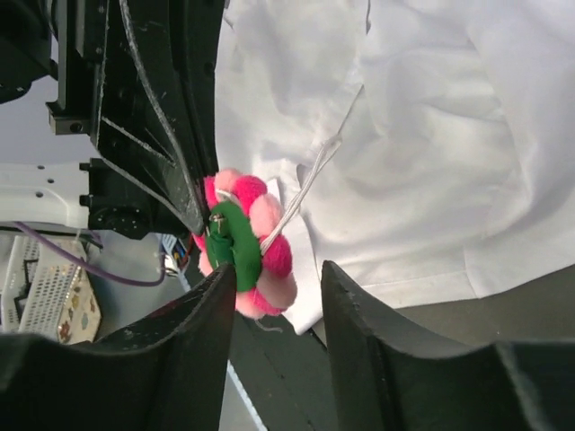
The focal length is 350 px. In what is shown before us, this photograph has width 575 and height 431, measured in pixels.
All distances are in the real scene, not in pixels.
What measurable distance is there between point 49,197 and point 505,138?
425mm

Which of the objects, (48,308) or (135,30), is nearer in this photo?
(135,30)

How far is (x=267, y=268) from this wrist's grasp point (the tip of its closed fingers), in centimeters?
0.7

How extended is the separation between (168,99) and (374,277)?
0.707 ft

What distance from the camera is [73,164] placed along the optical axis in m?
0.40

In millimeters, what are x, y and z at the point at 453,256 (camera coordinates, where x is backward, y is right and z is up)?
(-255, 121, -28)

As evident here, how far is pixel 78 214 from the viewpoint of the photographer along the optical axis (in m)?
0.39

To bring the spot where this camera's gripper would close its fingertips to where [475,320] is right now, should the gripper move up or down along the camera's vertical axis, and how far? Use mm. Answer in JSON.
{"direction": "down", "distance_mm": 52}

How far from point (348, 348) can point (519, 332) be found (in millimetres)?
204

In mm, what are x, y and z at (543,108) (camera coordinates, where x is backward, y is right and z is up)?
(-193, 142, 61)

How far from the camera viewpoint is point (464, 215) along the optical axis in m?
0.24

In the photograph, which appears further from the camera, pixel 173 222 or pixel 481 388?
pixel 173 222

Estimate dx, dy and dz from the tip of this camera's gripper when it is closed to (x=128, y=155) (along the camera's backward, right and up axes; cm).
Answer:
(-4.6, -8.5, 5.5)

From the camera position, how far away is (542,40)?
8.17 inches

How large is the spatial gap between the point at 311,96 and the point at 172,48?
0.23 m

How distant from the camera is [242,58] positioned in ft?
1.45

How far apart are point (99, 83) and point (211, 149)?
0.211 ft

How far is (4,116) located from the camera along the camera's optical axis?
588 mm

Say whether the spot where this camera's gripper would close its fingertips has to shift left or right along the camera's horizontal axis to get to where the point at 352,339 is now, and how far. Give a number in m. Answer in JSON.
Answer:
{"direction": "right", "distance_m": 0.018}

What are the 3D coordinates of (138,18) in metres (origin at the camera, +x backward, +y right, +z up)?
(-0.148, -0.063, 0.085)

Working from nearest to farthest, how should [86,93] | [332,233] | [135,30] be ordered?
1. [135,30]
2. [86,93]
3. [332,233]

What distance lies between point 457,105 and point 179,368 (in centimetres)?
27.7

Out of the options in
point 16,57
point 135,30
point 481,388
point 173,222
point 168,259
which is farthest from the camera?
point 168,259

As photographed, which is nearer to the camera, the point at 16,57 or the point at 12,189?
the point at 16,57

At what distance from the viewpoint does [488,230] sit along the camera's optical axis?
0.22 meters

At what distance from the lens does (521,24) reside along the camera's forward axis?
22.2 centimetres

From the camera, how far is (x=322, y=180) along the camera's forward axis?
1.142 feet
